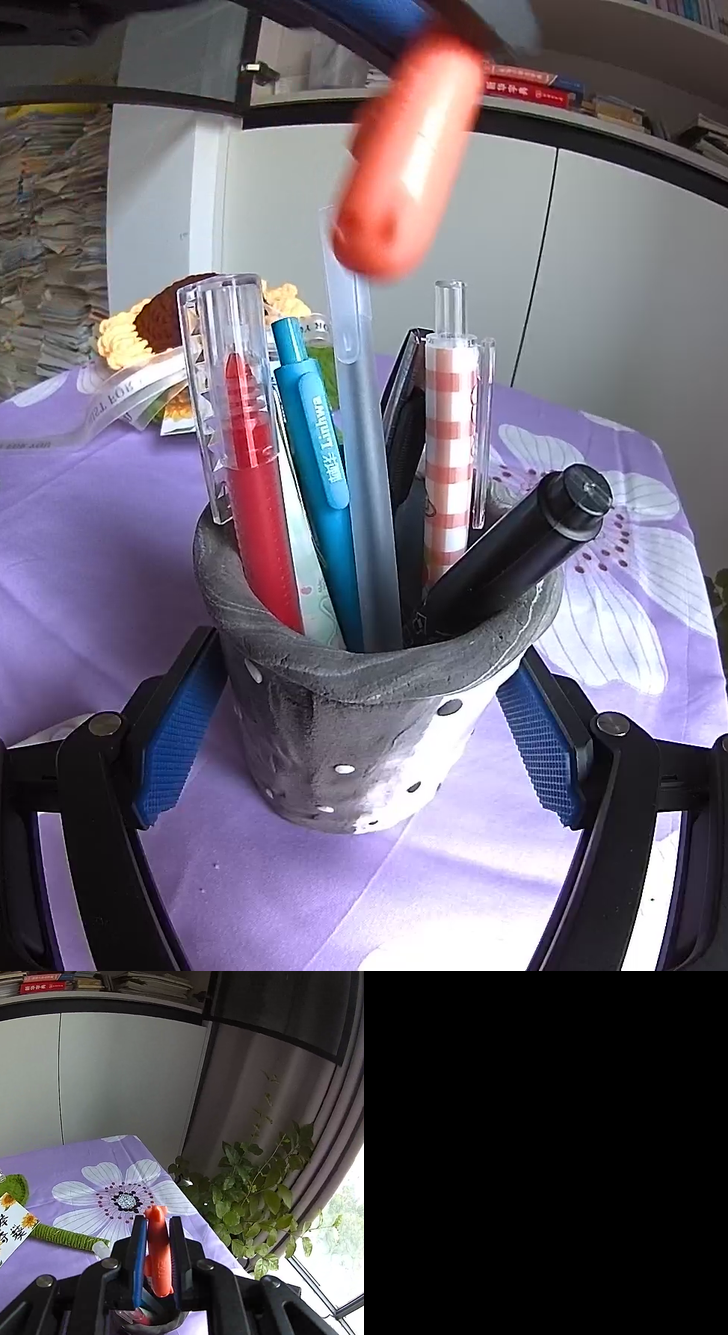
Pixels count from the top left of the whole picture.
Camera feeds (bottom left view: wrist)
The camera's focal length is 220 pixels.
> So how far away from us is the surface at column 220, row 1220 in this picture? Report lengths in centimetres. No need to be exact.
55 centimetres.
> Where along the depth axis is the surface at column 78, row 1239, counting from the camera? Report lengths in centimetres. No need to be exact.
The depth is 25 centimetres.
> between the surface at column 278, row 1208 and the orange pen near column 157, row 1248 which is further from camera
Looks like the surface at column 278, row 1208.
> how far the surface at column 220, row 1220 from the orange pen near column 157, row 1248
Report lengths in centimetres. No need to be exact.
Roughly 47 centimetres.
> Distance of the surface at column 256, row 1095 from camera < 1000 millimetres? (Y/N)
Y
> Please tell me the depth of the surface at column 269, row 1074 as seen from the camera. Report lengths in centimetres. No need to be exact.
Looks like 65 centimetres.
